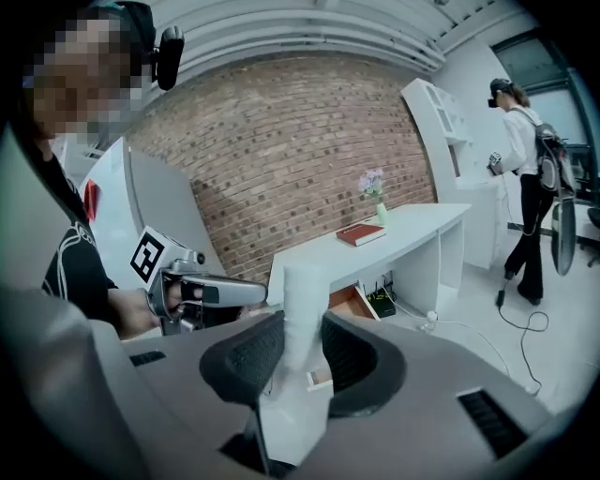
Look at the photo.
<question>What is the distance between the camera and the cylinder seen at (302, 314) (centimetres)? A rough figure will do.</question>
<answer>The distance from the camera to the cylinder seen at (302, 314) is 10 centimetres.</answer>
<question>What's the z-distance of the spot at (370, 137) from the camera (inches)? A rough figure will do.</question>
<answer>The range from the camera to the spot at (370, 137) is 41 inches.</answer>
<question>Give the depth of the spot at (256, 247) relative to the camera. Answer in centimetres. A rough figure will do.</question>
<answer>The spot at (256, 247) has a depth from the camera of 105 centimetres.</answer>
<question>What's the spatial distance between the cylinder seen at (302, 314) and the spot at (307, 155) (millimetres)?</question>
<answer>The segment joining the cylinder seen at (302, 314) and the spot at (307, 155) has a length of 1138 millimetres.</answer>
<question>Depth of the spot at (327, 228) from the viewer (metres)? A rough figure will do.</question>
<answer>In this image, the depth of the spot at (327, 228) is roughly 1.11 metres.</answer>
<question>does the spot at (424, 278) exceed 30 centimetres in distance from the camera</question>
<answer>Yes.</answer>
